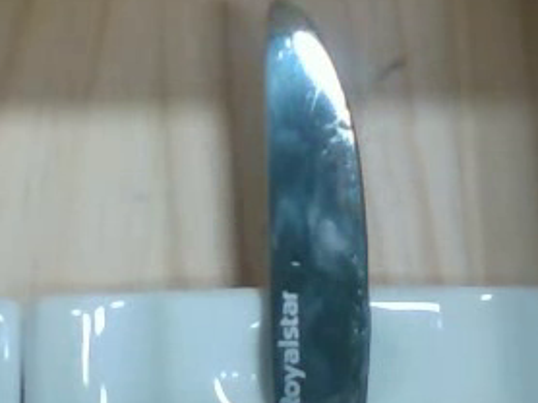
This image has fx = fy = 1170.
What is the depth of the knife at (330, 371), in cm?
21.7
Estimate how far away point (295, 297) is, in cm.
22.4
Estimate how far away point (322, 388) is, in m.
0.220
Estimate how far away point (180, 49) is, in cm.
24.6
